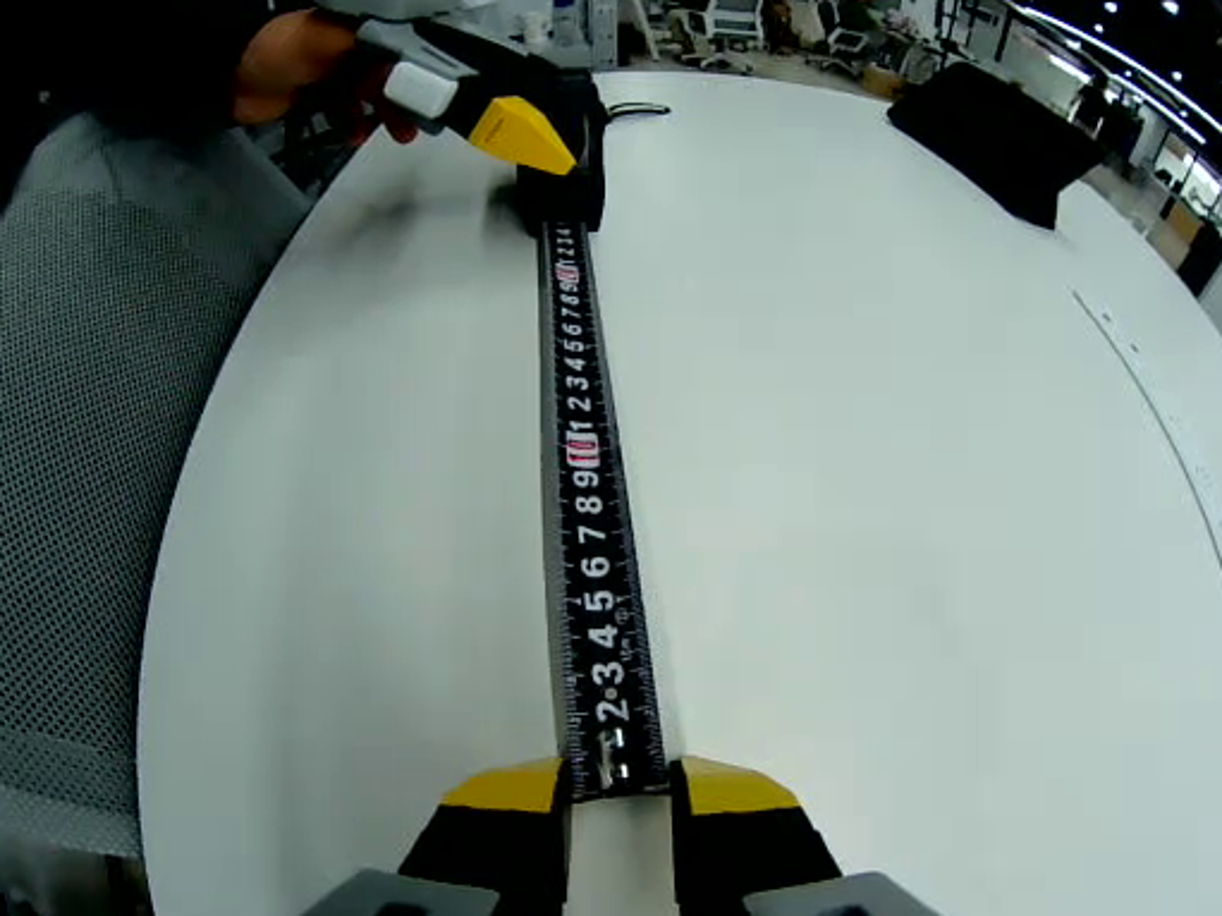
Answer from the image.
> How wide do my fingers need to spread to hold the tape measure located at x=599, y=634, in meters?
That'd be about 0.025 meters.
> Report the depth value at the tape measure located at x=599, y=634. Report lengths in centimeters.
Roughly 13.2 centimeters.
